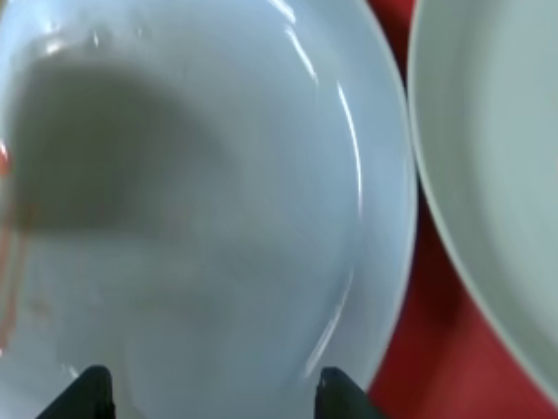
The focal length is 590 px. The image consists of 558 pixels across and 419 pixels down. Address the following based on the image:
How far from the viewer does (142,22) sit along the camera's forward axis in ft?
0.547

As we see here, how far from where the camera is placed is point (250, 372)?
147 mm

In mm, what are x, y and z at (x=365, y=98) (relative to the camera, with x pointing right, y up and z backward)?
(20, 26, -140)

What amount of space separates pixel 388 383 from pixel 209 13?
4.16 inches

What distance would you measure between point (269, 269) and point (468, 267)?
0.159 ft

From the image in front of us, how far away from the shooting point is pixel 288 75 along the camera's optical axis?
0.497ft

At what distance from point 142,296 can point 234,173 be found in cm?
4.3

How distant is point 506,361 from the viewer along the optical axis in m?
0.134

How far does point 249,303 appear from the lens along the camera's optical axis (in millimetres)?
150

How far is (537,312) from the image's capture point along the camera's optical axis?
12.8 centimetres

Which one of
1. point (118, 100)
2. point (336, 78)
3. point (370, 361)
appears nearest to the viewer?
point (370, 361)

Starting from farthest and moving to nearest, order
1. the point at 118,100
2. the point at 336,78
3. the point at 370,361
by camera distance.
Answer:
the point at 118,100
the point at 336,78
the point at 370,361

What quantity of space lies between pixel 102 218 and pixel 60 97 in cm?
4.1

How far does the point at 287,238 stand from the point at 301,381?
0.034 m

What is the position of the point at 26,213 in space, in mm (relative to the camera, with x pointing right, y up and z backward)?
(-77, -1, -172)

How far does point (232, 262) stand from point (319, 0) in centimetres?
6.9

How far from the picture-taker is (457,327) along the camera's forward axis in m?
0.138

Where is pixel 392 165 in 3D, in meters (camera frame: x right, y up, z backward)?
(0.024, 0.010, -0.133)

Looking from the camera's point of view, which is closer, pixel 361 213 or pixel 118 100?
pixel 361 213

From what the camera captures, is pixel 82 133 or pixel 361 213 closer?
pixel 361 213

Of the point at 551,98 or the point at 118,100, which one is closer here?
the point at 551,98

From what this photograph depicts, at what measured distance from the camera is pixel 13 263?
0.561 ft

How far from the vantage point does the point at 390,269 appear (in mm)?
128
